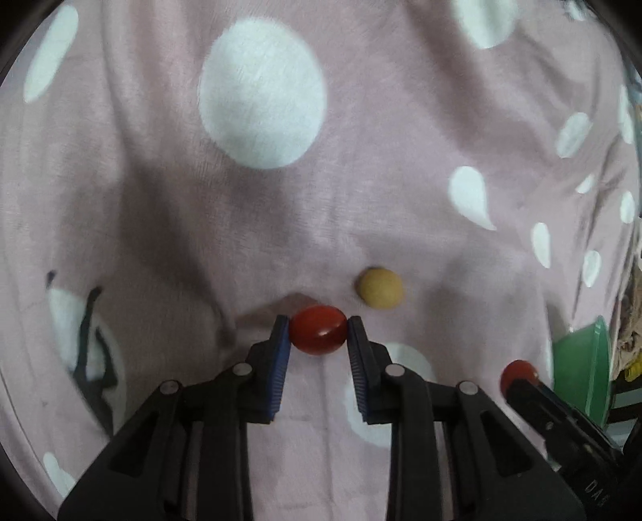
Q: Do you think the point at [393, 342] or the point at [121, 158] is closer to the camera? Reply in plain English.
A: The point at [121, 158] sits closer.
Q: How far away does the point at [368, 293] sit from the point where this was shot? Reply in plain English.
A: About 14.4 cm from the camera.
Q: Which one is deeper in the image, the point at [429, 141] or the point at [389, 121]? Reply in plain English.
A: The farther one is the point at [429, 141].
